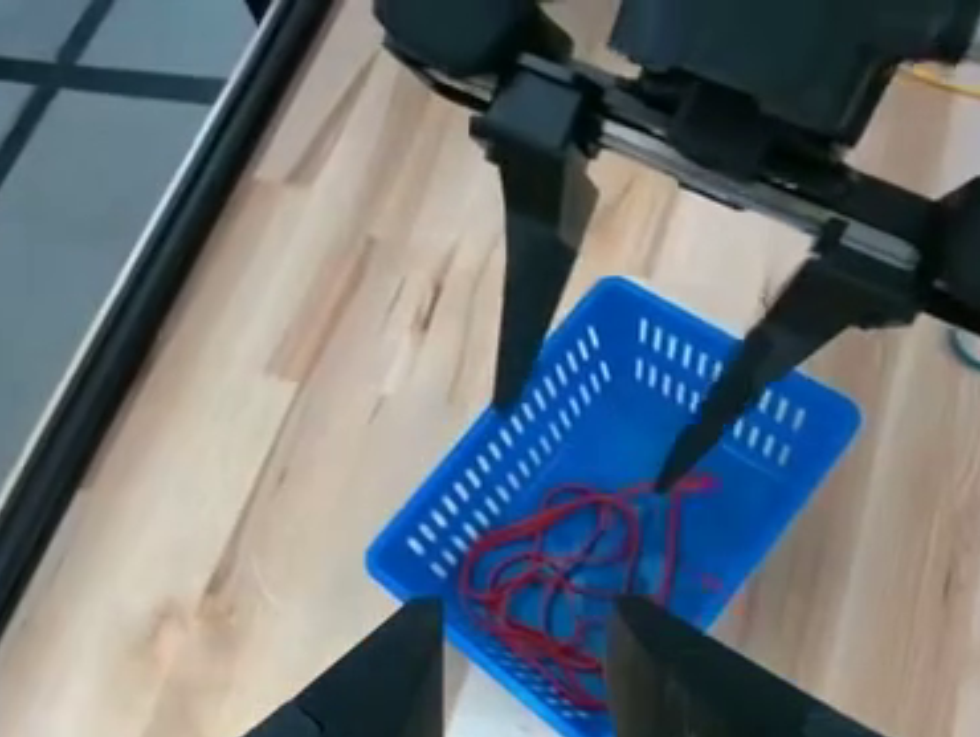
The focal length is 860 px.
<question>Where along the depth axis is the blue basket at 634,356, counting from the camera?
[A] 36 cm
[B] 60 cm
[C] 22 cm</question>
<answer>A</answer>
<question>how much left or right till im lined up with the blue basket at 634,356
[A] left by 7 cm
[B] right by 7 cm</question>
<answer>B</answer>
